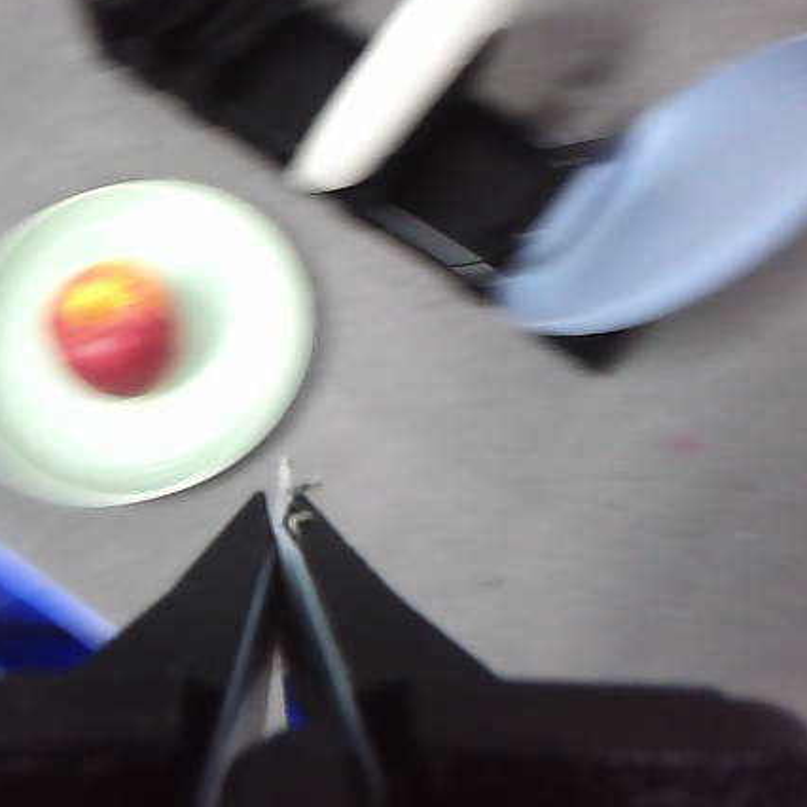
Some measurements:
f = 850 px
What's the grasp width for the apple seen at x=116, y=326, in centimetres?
6.7
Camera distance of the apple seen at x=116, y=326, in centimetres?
44.3
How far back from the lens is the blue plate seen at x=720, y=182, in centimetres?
43.7
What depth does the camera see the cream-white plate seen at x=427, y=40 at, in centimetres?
37.3
